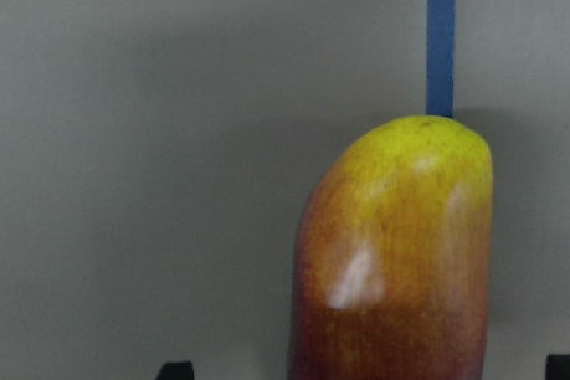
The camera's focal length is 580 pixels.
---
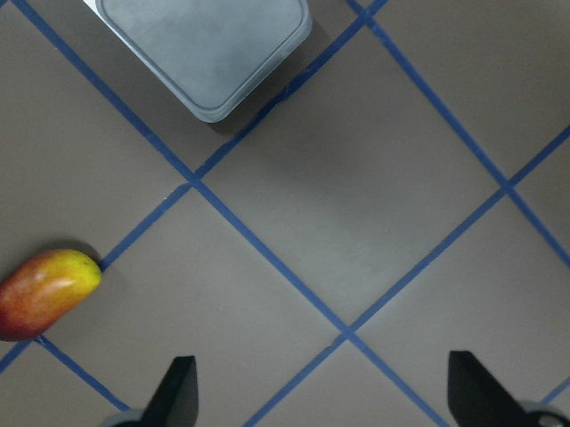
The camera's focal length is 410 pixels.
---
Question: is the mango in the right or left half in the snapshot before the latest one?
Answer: Right.

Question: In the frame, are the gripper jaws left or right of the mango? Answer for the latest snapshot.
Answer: Right.

